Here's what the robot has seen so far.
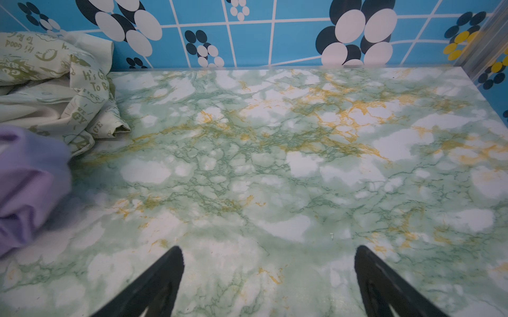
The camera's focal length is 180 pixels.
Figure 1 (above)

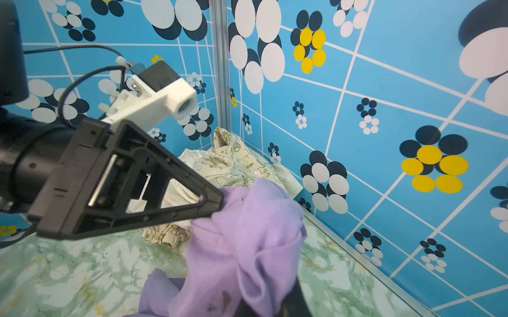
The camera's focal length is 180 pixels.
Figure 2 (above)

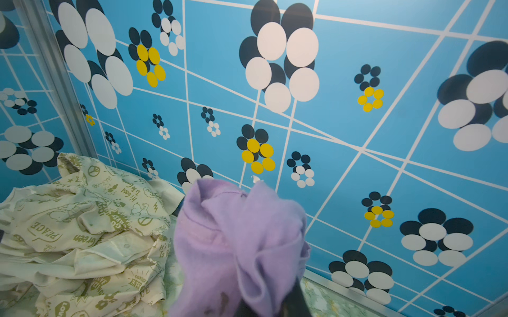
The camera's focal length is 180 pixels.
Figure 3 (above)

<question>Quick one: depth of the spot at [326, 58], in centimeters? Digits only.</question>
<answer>29.8</answer>
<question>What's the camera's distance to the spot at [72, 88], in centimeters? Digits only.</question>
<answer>53.6</answer>
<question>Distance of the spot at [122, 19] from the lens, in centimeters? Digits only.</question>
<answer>39.6</answer>
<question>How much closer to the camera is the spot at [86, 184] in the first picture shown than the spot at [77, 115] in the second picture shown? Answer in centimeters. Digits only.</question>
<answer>17.1</answer>
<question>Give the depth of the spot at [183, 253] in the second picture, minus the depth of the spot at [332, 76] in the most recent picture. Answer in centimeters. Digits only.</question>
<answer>11.2</answer>
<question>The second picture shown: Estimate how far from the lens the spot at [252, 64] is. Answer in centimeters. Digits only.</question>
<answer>54.0</answer>
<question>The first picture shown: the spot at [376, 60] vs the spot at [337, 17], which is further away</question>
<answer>spot at [376, 60]</answer>
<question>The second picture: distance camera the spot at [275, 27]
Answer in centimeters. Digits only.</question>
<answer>44.6</answer>
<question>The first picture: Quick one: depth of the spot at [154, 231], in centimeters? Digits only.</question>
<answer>22.8</answer>
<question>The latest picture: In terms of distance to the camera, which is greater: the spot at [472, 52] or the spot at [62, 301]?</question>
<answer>spot at [62, 301]</answer>
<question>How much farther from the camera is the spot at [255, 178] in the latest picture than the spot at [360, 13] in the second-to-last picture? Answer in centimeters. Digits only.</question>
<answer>13.5</answer>
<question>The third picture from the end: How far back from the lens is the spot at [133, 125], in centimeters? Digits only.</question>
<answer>33.1</answer>
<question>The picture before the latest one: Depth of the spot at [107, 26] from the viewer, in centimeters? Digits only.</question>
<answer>40.5</answer>
